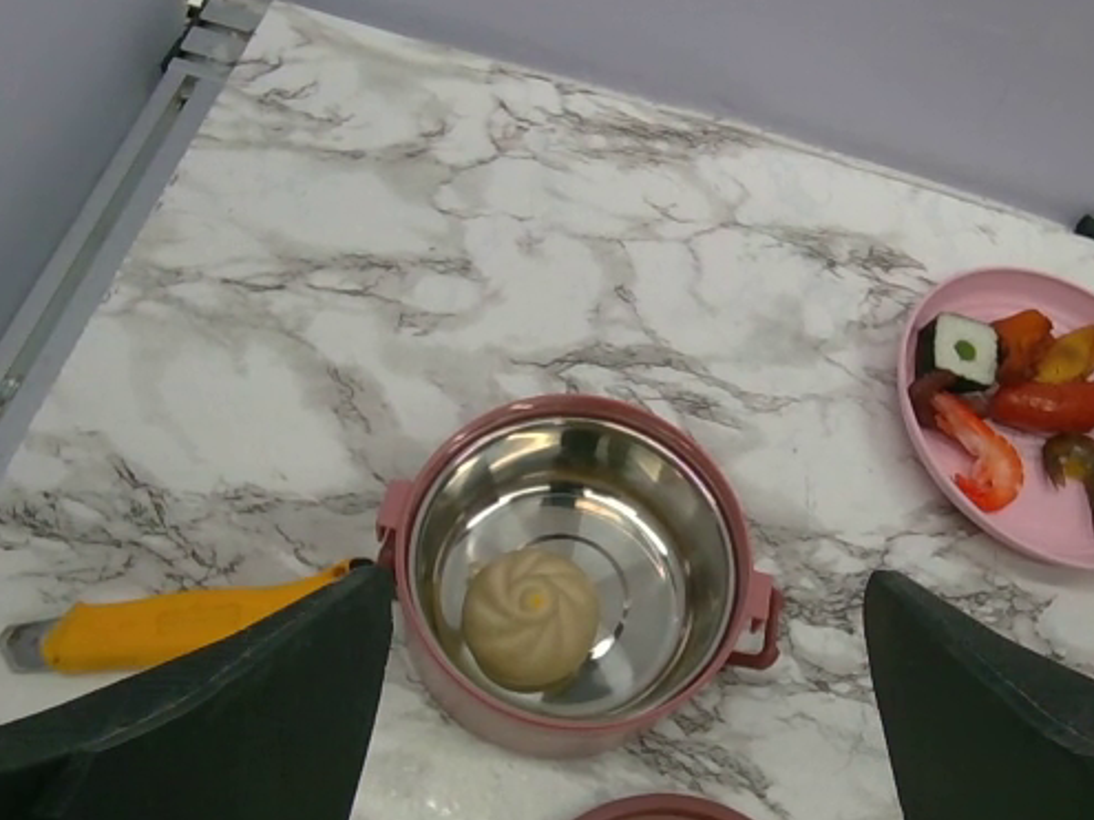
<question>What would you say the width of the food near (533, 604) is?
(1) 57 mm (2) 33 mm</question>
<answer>(1) 57 mm</answer>
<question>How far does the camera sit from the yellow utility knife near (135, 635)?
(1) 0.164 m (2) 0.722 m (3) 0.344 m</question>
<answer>(3) 0.344 m</answer>
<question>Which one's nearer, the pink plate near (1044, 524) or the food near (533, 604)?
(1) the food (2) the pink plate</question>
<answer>(1) the food</answer>
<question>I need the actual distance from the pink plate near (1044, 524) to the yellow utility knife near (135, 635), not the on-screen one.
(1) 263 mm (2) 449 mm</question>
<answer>(2) 449 mm</answer>
